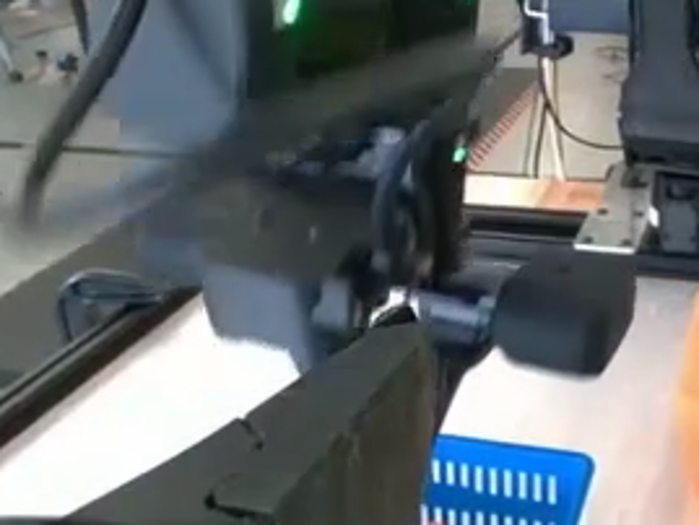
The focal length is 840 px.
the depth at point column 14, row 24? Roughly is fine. 5.36 m
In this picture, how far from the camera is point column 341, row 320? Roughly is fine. 0.25 m
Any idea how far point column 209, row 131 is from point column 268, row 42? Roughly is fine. 0.03 m
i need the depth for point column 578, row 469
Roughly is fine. 0.37 m
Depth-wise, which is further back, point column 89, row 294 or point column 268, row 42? Point column 89, row 294
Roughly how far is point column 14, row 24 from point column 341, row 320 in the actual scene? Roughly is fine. 5.64 m
